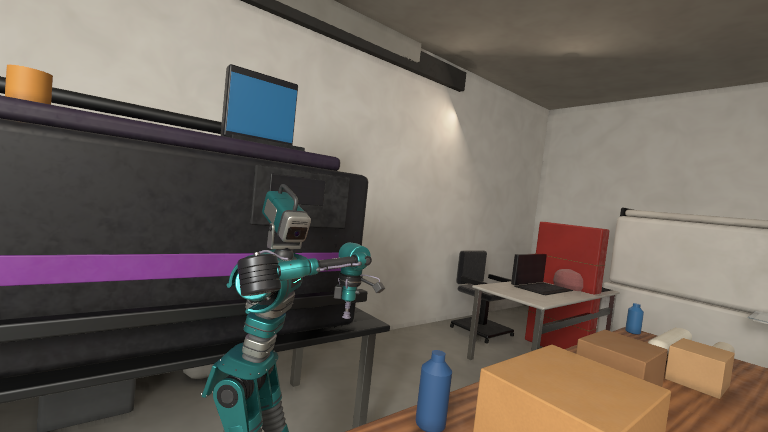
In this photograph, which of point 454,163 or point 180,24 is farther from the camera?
point 454,163

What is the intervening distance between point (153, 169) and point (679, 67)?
4945 millimetres

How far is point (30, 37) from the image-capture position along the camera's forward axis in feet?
7.11

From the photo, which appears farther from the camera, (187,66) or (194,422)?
(187,66)

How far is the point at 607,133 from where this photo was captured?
5.20 meters

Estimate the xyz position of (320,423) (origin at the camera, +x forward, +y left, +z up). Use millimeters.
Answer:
(2373, 417, -1364)

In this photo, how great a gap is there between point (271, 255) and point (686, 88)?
18.249ft

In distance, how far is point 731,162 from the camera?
4167mm

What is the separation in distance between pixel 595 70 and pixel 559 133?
1658 millimetres

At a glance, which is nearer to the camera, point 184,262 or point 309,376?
point 184,262

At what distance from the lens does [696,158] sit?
4.41 m

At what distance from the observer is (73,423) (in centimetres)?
210.4

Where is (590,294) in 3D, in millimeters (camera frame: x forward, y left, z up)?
(3796, -2171, -825)

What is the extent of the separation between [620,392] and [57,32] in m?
3.31

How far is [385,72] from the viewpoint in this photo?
3.80m

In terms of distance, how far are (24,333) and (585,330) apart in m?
4.33

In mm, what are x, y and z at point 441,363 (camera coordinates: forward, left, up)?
(1035, -165, -423)

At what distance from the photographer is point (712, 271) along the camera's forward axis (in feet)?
11.71

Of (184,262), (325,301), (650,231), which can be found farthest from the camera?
(650,231)

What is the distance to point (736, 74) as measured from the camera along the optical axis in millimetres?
3879

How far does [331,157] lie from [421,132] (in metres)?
2.47

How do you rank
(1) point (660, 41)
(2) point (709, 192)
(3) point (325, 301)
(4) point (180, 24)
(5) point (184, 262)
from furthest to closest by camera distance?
(2) point (709, 192)
(1) point (660, 41)
(4) point (180, 24)
(3) point (325, 301)
(5) point (184, 262)

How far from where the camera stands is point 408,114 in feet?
13.31
